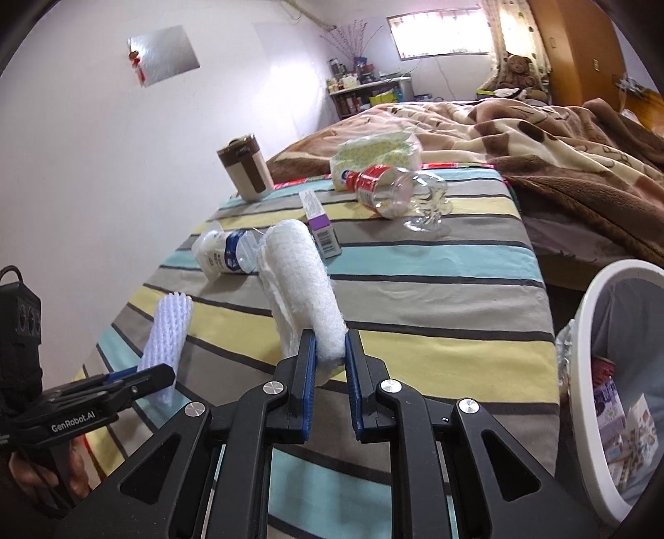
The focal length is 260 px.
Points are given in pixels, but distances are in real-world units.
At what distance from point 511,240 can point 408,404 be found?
0.211m

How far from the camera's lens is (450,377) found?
0.134 m

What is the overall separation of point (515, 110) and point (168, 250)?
62.13 inches

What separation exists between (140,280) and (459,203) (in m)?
1.315

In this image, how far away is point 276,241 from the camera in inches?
6.06

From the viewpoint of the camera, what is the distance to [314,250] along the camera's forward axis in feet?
0.498

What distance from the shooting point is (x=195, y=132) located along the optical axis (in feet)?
3.674

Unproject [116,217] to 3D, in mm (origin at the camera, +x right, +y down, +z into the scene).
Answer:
(-970, -268, 870)

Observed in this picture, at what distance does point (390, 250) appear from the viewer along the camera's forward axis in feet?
0.801

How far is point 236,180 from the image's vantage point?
0.463m

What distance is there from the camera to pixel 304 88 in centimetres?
173.3

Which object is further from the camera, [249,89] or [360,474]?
[249,89]

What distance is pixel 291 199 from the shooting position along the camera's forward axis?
433 mm

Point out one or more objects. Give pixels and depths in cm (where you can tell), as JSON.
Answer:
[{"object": "crushed clear bottle", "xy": [399, 191]}, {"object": "brown-and-cream lidded cup", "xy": [247, 174], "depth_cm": 43.4}, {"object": "brown blanket", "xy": [560, 145]}, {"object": "white bin", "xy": [589, 332]}]

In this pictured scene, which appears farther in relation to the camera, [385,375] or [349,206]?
[349,206]

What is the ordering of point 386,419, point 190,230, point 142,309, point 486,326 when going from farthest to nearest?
point 190,230 > point 142,309 > point 486,326 > point 386,419

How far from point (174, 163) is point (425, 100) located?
2.259 metres

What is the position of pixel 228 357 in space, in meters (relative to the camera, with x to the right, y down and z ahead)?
(-0.086, 0.072, 0.206)
